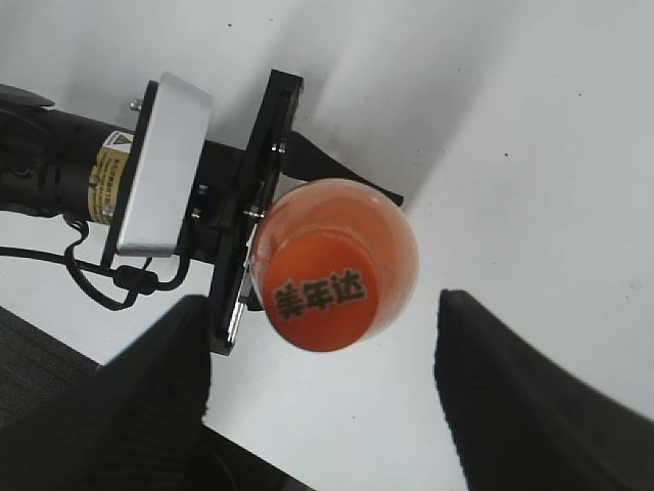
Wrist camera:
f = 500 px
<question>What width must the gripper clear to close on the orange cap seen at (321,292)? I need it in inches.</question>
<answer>Probably around 1.1 in.</answer>
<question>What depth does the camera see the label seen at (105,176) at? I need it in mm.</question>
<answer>It's about 256 mm away.</answer>
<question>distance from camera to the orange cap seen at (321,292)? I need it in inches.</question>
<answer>It's roughly 4.5 in from the lens.</answer>
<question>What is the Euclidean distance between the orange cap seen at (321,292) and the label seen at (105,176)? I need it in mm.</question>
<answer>approx 185 mm</answer>
